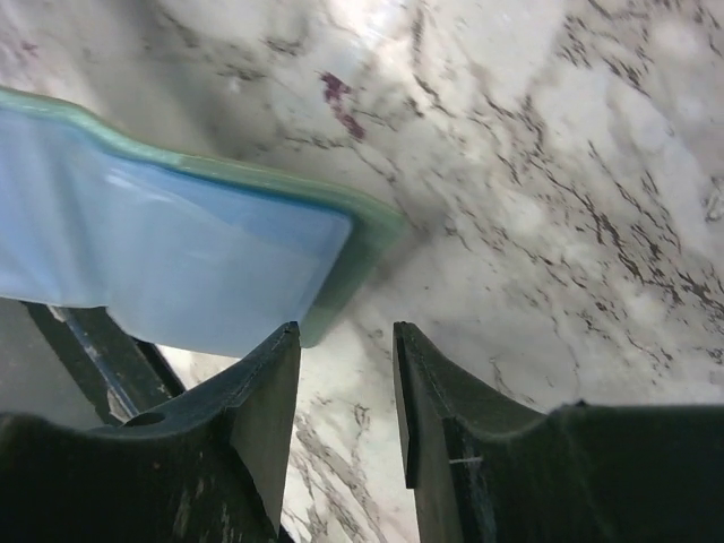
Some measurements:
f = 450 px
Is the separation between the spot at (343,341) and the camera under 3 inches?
No.
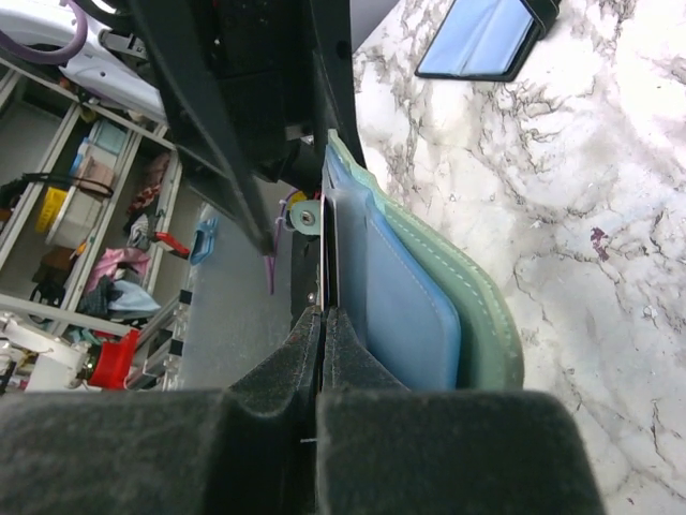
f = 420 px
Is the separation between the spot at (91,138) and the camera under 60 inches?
No.
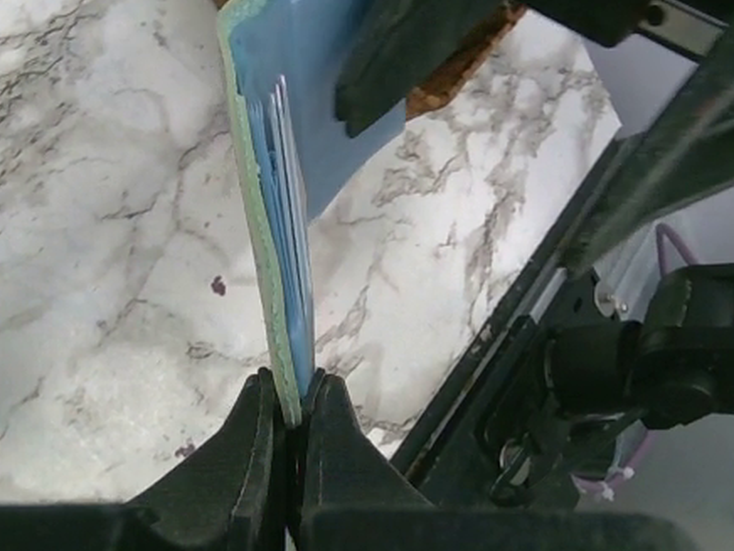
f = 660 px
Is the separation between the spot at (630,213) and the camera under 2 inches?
No.
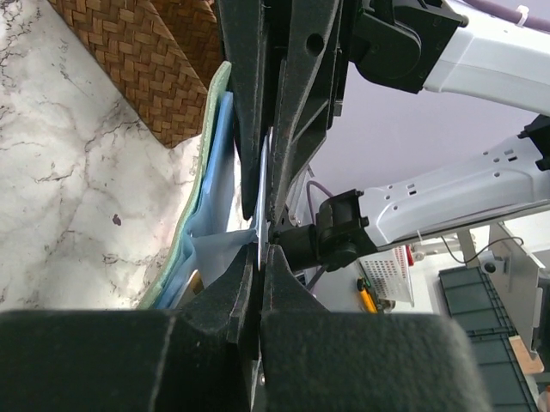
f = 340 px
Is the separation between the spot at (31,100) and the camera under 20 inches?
Yes.
